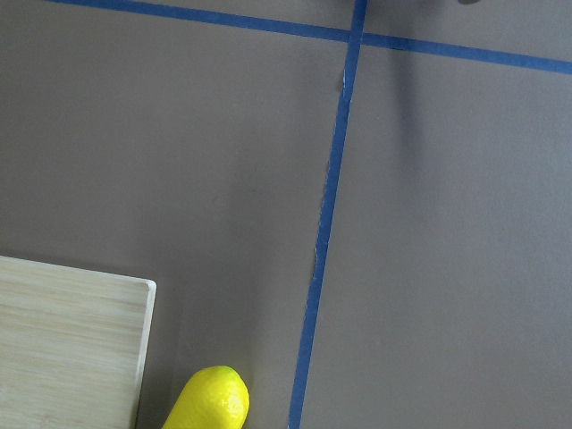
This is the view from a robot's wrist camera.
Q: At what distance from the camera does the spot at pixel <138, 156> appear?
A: 0.350 metres
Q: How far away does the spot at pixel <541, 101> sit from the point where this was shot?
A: 0.343 metres
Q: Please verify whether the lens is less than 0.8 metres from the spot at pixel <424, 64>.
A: Yes
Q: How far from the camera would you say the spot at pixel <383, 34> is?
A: 0.349 metres
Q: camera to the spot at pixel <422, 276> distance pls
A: 0.339 metres
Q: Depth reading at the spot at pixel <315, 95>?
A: 0.348 metres
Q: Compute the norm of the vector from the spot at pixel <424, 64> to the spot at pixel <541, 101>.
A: 0.102 metres
